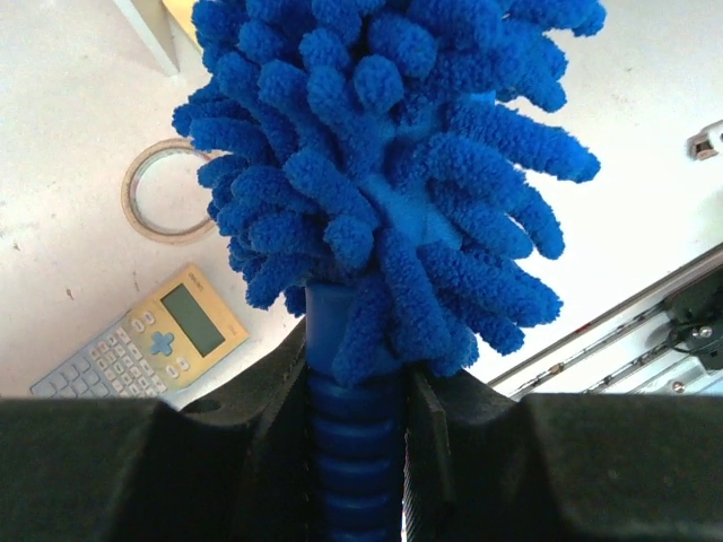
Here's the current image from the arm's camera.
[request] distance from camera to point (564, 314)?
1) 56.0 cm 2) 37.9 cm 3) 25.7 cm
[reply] 2
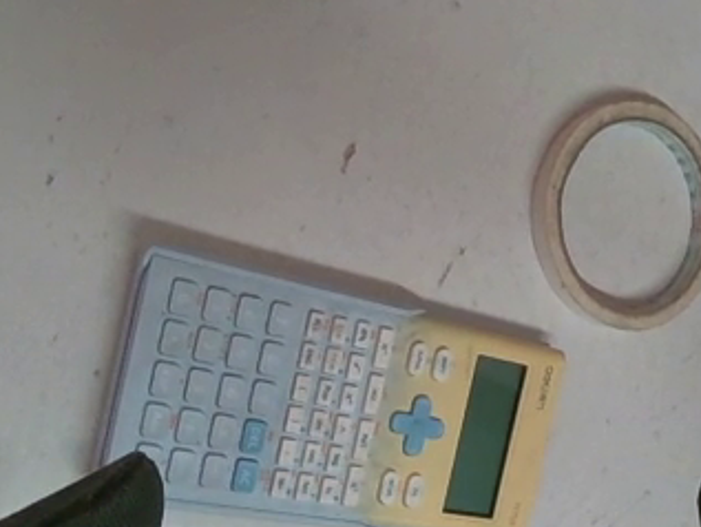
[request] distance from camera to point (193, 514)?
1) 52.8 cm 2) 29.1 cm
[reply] 2
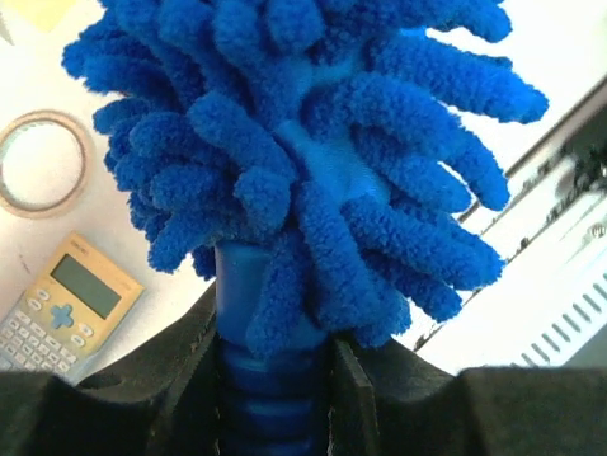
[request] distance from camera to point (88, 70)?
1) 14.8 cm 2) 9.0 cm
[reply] 2
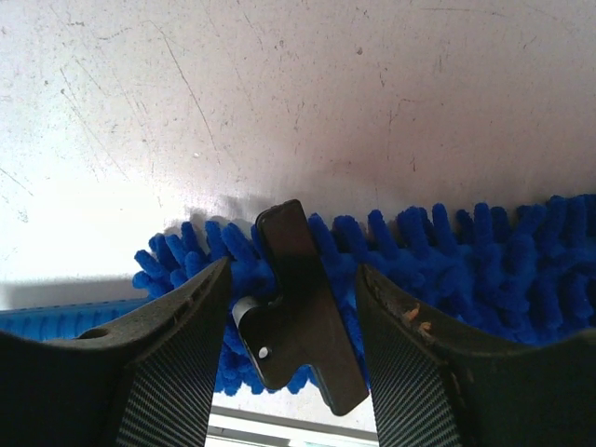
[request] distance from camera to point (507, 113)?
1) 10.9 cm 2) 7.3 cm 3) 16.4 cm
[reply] 3
